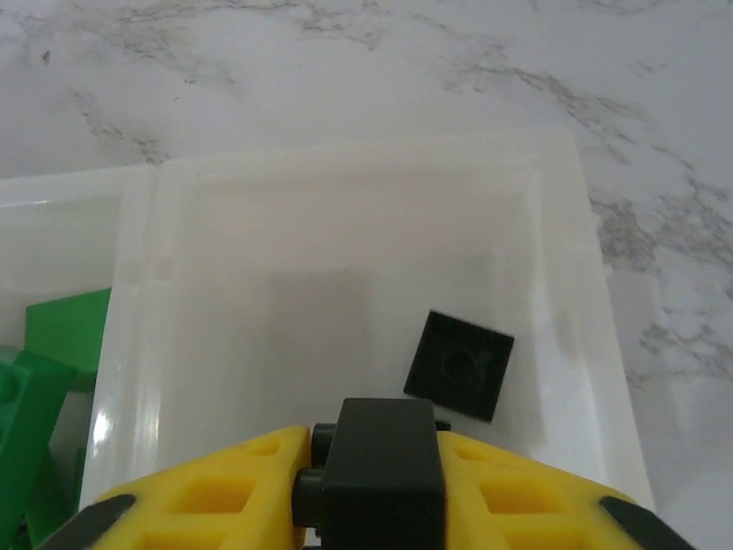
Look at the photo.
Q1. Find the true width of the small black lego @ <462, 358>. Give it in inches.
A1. 1.2 in.

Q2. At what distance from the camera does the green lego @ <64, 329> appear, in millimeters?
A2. 166 mm.

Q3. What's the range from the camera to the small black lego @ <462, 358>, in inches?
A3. 6.3 in.

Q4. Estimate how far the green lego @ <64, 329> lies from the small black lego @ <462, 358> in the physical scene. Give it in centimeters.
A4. 14.7 cm.

